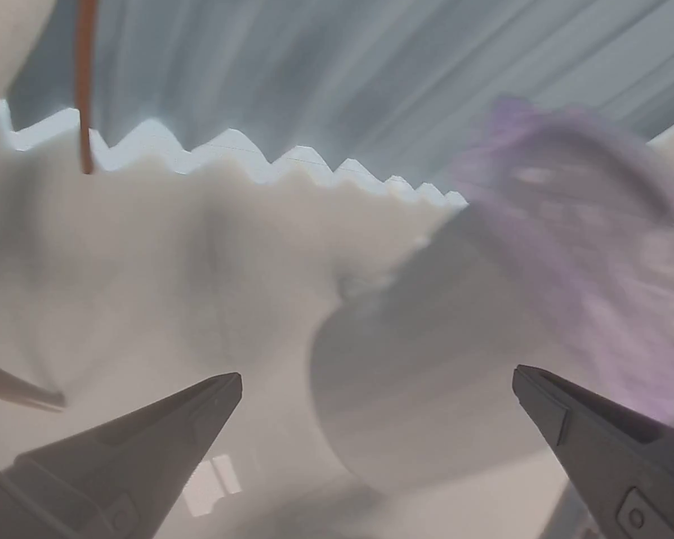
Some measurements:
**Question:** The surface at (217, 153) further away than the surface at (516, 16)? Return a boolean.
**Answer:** true

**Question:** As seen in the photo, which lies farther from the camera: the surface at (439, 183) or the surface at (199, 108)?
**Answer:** the surface at (439, 183)

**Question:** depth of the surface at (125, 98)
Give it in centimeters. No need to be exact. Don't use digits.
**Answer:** forty centimetres

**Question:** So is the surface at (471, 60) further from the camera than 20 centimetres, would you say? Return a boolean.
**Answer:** true

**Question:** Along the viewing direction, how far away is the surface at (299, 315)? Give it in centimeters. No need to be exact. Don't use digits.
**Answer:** sixty-two centimetres

